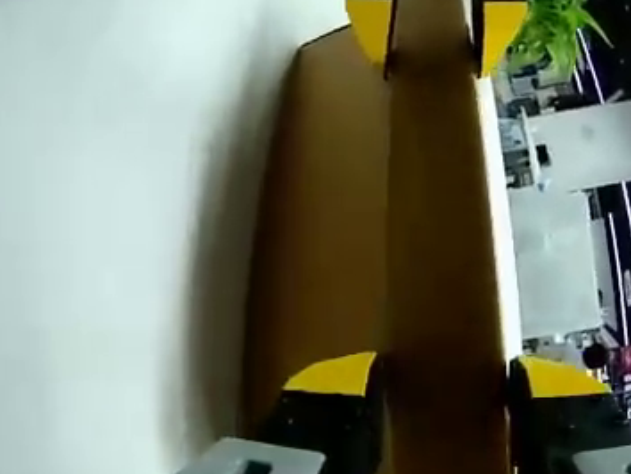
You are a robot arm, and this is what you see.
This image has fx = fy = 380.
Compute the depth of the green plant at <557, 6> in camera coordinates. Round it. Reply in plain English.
The image puts the green plant at <557, 6> at a depth of 50cm.
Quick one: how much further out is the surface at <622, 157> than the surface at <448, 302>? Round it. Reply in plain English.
The surface at <622, 157> is more remote from the camera than the surface at <448, 302> by 346cm.
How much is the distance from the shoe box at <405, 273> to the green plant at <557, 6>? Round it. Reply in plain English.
The distance separating the shoe box at <405, 273> and the green plant at <557, 6> is roughly 71cm.
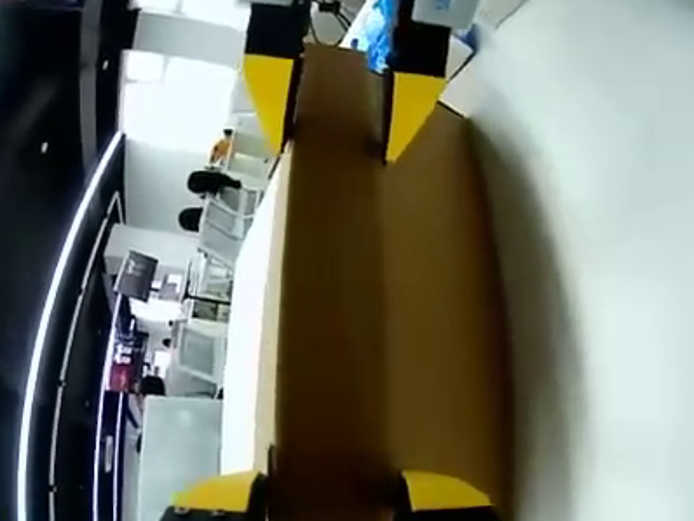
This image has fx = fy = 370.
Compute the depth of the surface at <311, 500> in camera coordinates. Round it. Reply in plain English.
The image puts the surface at <311, 500> at a depth of 9cm.
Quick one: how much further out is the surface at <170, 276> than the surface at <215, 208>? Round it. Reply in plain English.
The surface at <170, 276> is more remote from the camera than the surface at <215, 208> by 60cm.
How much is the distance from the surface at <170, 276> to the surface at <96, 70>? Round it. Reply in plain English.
The distance separating the surface at <170, 276> and the surface at <96, 70> is roughly 288cm.
